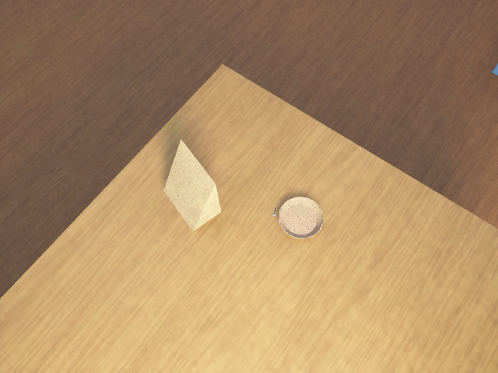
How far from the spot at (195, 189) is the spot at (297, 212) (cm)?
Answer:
21.0cm
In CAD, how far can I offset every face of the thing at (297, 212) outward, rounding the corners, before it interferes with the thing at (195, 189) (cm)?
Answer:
11.4cm
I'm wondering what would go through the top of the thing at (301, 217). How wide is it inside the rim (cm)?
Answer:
8.4cm
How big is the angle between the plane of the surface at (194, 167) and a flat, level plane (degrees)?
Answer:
64 degrees
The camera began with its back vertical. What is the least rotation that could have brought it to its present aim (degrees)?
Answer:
66 degrees
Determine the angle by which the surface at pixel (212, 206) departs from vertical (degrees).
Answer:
0 degrees
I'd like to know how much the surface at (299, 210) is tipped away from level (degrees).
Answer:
0 degrees
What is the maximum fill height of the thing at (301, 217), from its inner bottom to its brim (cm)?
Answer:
1.1cm
